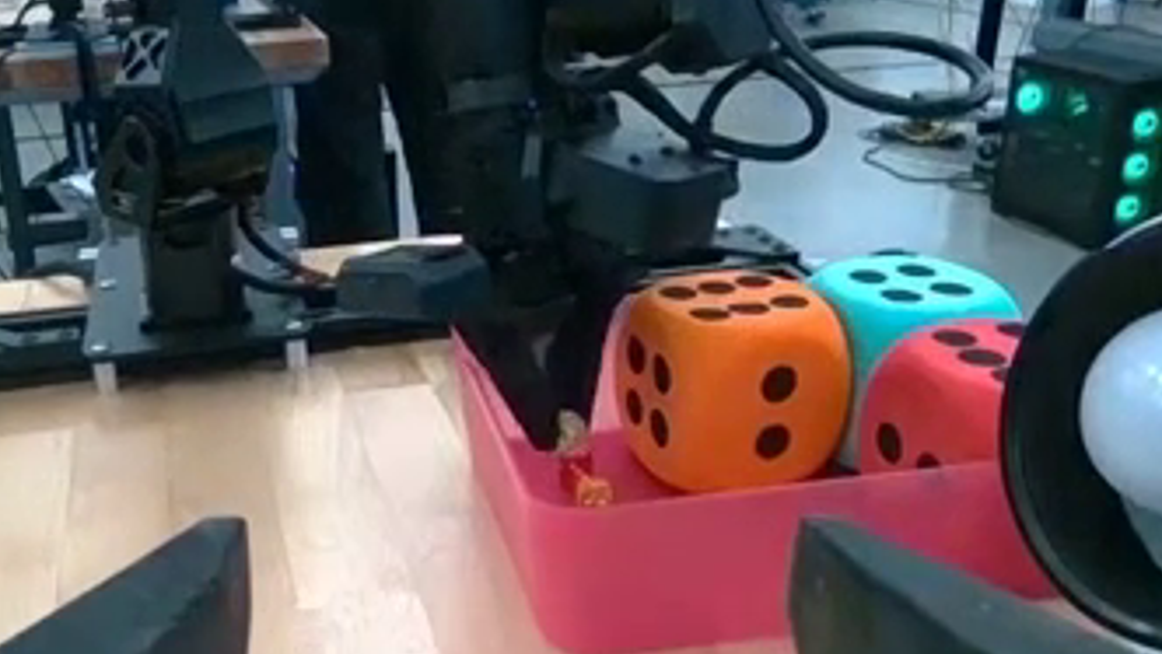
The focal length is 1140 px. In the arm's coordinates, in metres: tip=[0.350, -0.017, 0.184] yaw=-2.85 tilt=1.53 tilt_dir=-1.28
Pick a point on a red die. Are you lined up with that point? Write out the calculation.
Red die: at (932, 400)
Spot straight below the gripper: below the image
Gap right in the image ≈ 0.172 m
Gap up in the image ≈ 0.296 m
Image right, in the arm's axes = (cos(yaw), sin(yaw)) = (cos(-2.85), sin(-2.85)) = (-0.958, -0.287)
Image up, in the arm's axes = (-sin(yaw), cos(yaw)) = (0.287, -0.958)
Move = gap right × image right + gap up × image up = 0.172 × (-0.958, -0.287) + 0.296 × (0.287, -0.958) = (-0.080, -0.333) m
Goal = tip + move = (0.350, -0.017) + (-0.080, -0.333) = (0.270, -0.350) m
Length of the move = √((-0.080)² + (-0.333)²) = 0.342 m
Lined up (within 0.02 m)? 0.342 ≥ 0.02, so no
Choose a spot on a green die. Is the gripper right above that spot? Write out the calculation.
Green die: at (904, 306)
Spot straight below the gripper: below the image
Gap right in the image ≈ 0.183 m
Gap up in the image ≈ 0.357 m
Image right, in the arm's axes = (cos(yaw), sin(yaw)) = (cos(-2.85), sin(-2.85)) = (-0.958, -0.287)
Image up, in the arm's axes = (-sin(yaw), cos(yaw)) = (0.287, -0.958)
Move = gap right × image right + gap up × image up = 0.183 × (-0.958, -0.287) + 0.357 × (0.287, -0.958) = (-0.073, -0.395) m
Goal = tip + move = (0.350, -0.017) + (-0.073, -0.395) = (0.277, -0.412) m
Length of the move = √((-0.073)² + (-0.395)²) = 0.402 m
Lined up (within 0.02 m)? 0.402 ≥ 0.02, so no
